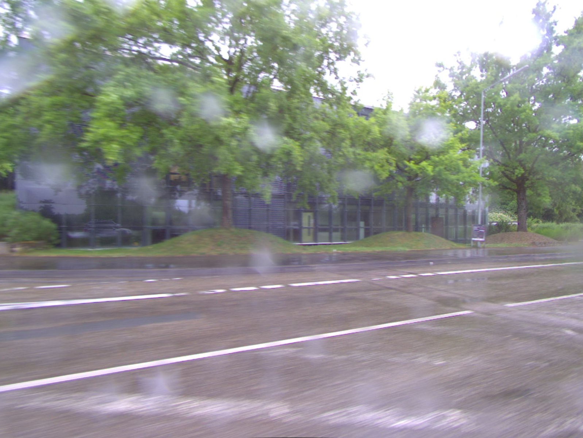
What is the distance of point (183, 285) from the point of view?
7.73 m

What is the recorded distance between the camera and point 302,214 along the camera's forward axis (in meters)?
26.5

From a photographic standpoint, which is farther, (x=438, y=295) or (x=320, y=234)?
(x=320, y=234)

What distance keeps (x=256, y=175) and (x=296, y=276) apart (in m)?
5.33

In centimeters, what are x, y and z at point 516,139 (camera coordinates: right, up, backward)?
(1628, 550, -2586)

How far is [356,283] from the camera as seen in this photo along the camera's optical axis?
8259mm

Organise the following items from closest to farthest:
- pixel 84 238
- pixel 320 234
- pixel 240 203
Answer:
pixel 84 238
pixel 240 203
pixel 320 234

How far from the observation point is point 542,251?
56.7 feet

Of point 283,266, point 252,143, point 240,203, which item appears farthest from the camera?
point 240,203

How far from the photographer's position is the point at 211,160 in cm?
1229

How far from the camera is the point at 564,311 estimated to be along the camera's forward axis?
6.12m

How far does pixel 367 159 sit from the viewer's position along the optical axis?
14183 mm

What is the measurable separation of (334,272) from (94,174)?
15852 mm

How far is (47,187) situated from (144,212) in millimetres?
4771

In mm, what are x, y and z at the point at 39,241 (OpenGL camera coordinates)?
(-9308, -787, -13350)

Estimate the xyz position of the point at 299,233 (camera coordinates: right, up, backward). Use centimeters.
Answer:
(58, -104, -2594)

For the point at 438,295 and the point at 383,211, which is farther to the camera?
the point at 383,211

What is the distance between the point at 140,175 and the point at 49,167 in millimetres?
4362

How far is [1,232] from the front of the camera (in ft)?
41.8

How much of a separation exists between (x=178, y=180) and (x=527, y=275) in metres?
18.3

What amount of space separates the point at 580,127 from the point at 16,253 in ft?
88.5

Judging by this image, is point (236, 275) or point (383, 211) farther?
point (383, 211)

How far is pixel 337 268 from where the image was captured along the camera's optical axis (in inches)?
442
